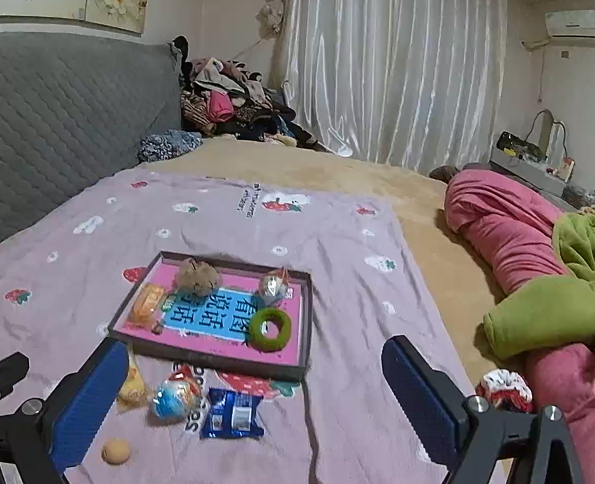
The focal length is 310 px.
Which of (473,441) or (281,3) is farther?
(281,3)

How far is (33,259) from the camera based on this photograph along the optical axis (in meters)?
0.488

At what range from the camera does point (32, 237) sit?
55.4 centimetres

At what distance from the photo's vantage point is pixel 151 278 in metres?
0.544

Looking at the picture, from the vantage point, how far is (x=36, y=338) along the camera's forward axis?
34.2 cm

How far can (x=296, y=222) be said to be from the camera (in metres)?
0.827

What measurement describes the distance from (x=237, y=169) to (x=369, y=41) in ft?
6.341

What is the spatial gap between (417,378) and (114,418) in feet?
1.219

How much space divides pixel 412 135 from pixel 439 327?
8.167ft

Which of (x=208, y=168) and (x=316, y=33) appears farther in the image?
(x=316, y=33)

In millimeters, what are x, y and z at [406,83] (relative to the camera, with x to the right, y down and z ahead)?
(1009, -1401, 2390)

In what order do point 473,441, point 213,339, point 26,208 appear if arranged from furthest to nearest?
point 26,208 > point 213,339 > point 473,441

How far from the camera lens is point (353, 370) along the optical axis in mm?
436

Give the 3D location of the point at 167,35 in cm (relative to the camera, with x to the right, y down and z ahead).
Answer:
(-87.1, -149.5, 170.1)

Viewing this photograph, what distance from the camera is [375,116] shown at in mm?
2503

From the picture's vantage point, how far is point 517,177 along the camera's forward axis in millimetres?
2097

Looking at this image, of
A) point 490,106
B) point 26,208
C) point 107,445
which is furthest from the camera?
point 490,106

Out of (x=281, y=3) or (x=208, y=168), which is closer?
(x=208, y=168)

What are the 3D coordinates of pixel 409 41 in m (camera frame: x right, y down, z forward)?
(1.054, -1.765, 2.192)

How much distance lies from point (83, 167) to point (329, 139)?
1973 mm

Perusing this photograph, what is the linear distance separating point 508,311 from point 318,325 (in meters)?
0.389

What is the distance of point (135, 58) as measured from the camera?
1.160 m

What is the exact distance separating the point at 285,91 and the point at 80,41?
6.008 ft
